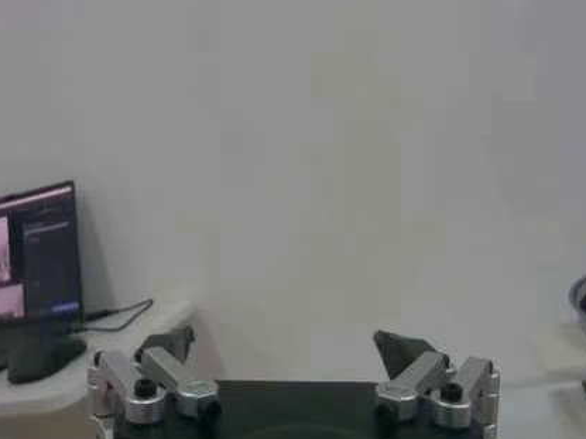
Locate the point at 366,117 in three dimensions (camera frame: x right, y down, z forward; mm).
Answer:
(112, -156, 731)

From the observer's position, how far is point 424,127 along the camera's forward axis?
0.71 metres

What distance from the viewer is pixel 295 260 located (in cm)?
76.0

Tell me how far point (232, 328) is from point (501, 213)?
1.506 feet

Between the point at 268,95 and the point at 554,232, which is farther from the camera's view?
the point at 268,95

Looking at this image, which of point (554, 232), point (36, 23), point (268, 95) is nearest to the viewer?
point (554, 232)

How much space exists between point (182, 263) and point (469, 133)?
50.4 cm

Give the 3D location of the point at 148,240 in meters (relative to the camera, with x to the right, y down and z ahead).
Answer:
(-0.257, 0.038, 0.814)

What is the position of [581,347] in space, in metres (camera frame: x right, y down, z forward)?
(0.210, 0.094, 0.348)

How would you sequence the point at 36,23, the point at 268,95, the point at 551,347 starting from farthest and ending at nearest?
1. the point at 36,23
2. the point at 268,95
3. the point at 551,347

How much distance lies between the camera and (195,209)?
0.79 meters

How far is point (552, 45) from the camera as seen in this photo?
0.68 m

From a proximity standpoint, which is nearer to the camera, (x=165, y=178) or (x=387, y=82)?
(x=387, y=82)

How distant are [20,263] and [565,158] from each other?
3.005 ft

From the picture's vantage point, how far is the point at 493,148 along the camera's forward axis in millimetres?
695

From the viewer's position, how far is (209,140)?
0.79m

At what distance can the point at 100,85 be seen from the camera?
82.6cm

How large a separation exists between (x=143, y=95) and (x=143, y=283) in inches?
13.08

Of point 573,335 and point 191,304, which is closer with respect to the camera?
point 573,335

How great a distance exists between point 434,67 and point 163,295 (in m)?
0.58

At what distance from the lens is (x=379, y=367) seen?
0.74 meters

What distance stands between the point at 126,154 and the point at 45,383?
0.43m

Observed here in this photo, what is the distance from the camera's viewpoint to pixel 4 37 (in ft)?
2.83
